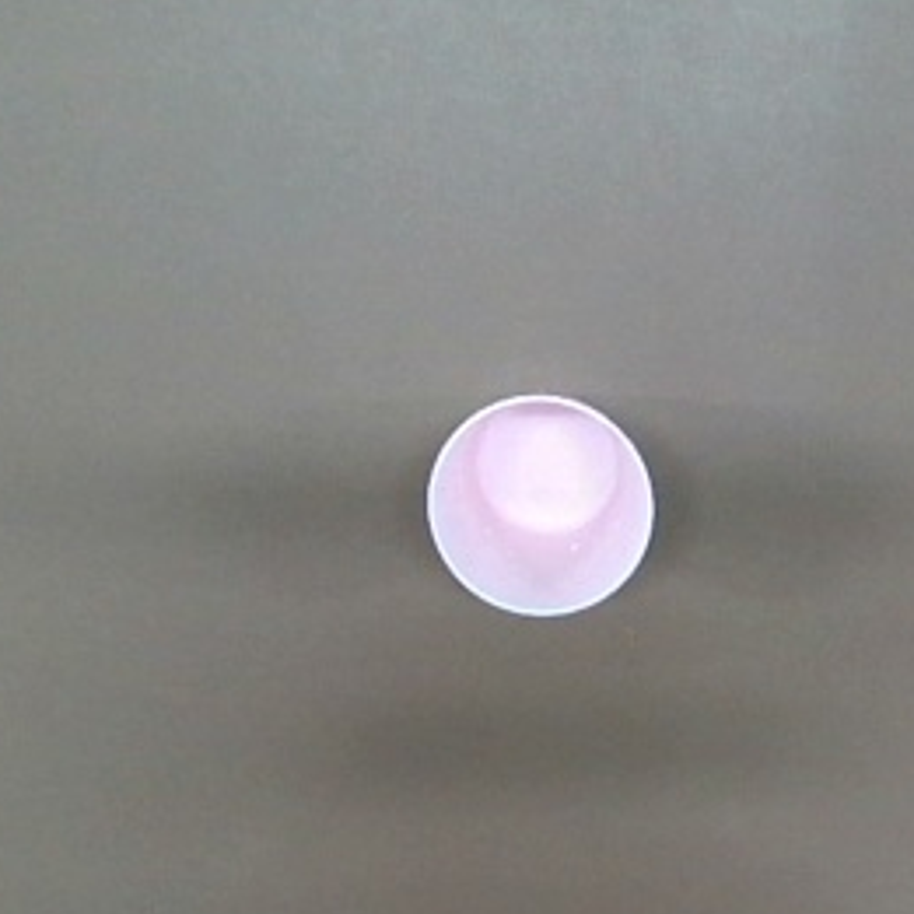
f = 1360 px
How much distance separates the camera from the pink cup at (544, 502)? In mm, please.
528 mm

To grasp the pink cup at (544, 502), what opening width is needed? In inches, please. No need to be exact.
3 in

